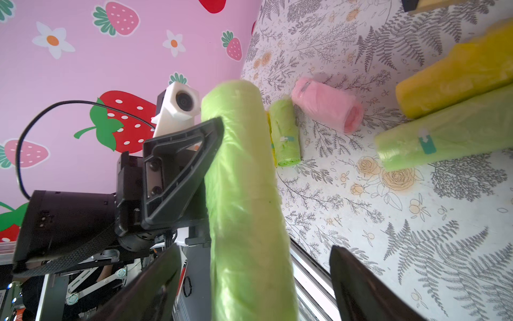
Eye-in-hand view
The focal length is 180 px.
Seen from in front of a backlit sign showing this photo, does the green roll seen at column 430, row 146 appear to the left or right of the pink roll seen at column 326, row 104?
right
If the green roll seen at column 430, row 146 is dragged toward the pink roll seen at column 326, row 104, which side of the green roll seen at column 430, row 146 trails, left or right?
right
